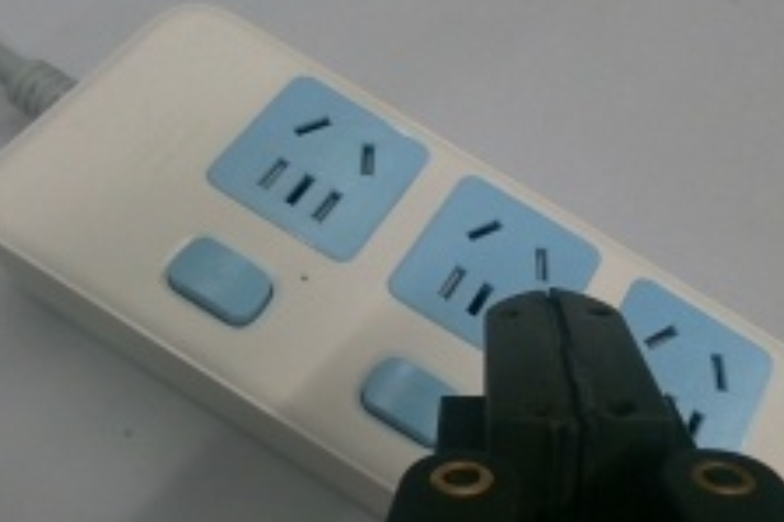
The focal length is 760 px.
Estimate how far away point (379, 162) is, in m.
0.16
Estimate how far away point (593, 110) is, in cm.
21.5
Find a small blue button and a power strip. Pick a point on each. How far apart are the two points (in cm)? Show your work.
Small blue button: at (215, 278), depth ≈ 14.0 cm
Power strip: at (236, 215), depth ≈ 14.8 cm
Difference in the image plane ≈ 1.3 cm
Depth difference = 14.8 - 14.0 = 0.8 cm
Straight-line distance = √(difference in the image plane² + depth difference²) = √(1.3² + 0.8²) = 1.5 cm
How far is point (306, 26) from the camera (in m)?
0.21
